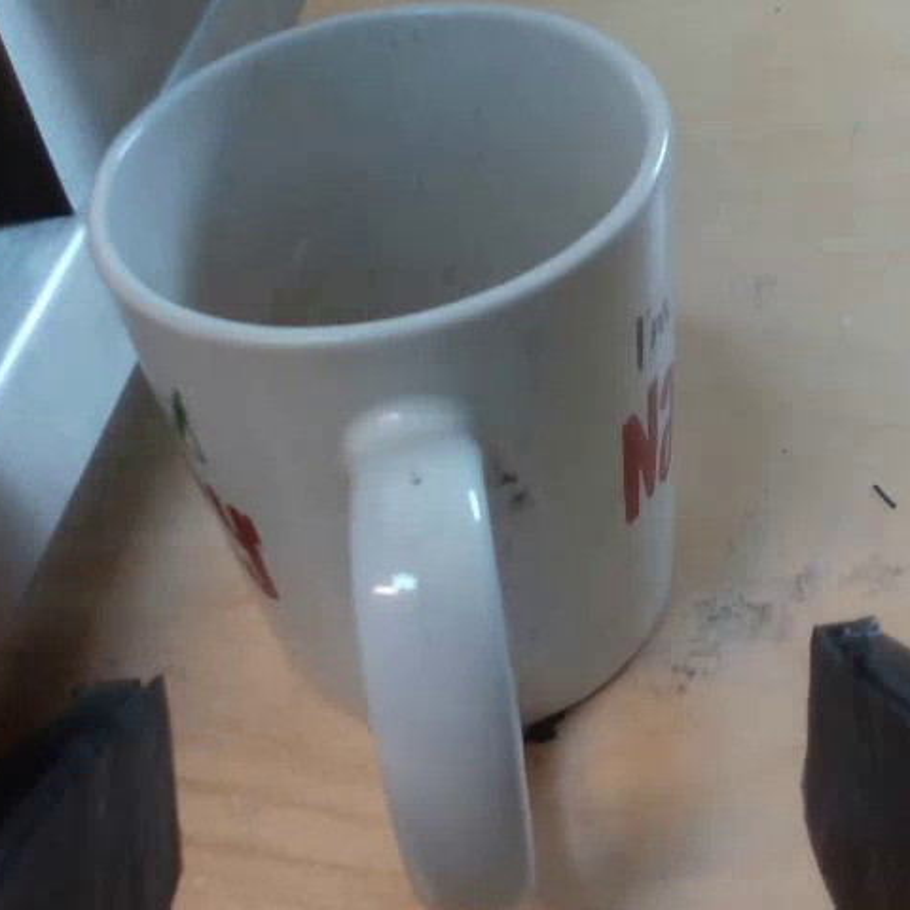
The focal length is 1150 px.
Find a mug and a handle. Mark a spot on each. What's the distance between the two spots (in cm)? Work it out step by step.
Mug: at (380, 237), depth ≈ 21.3 cm
Handle: at (427, 586), depth ≈ 13.2 cm
Gap across the image ≈ 5.8 cm
Depth gap = 21.3 − 13.2 = 8.1 cm
Distance = √(gap across the image² + depth gap²) = √(5.8² + 8.1²) = 10.0 cm
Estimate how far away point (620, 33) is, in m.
0.379
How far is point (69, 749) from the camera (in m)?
0.090
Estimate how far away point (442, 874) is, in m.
0.146
